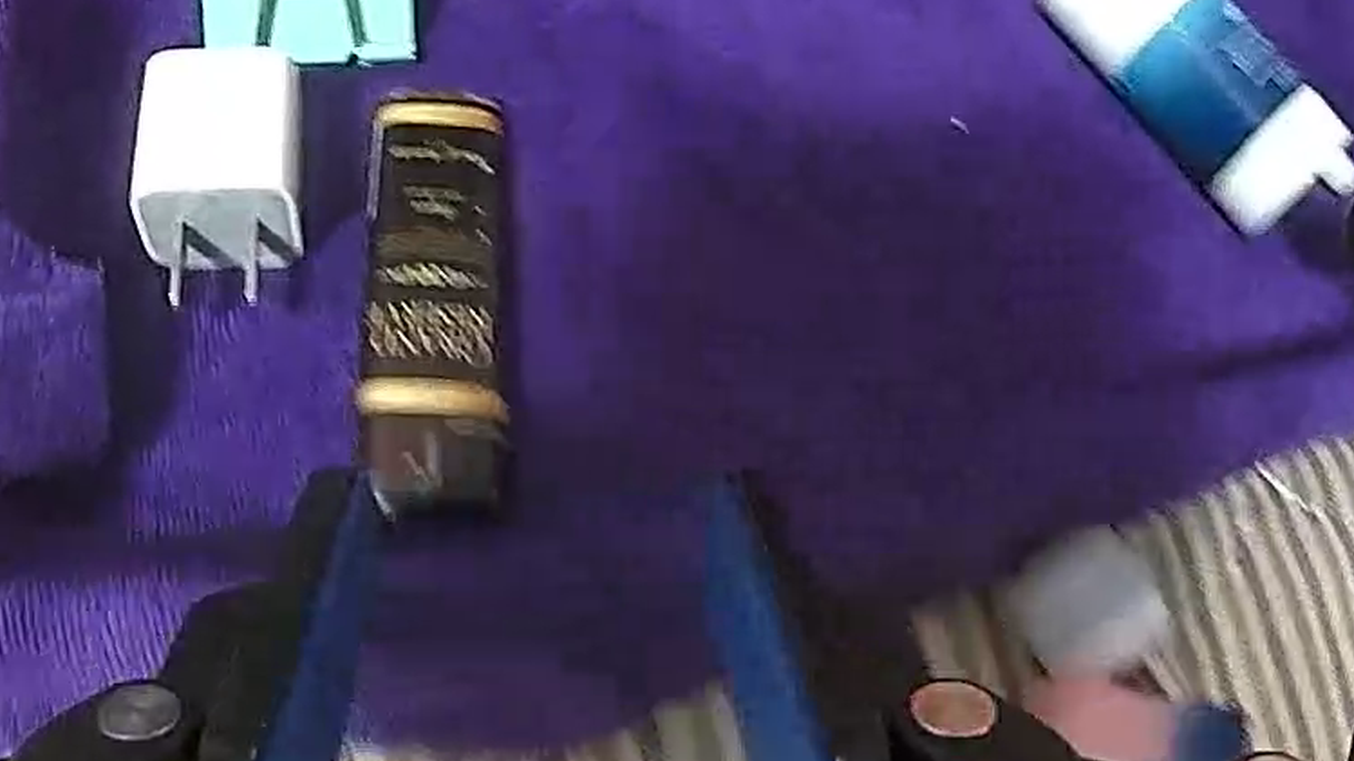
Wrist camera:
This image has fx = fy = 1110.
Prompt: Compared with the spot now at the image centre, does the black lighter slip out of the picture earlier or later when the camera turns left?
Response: Later

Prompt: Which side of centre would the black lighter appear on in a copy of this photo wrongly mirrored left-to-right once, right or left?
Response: Right

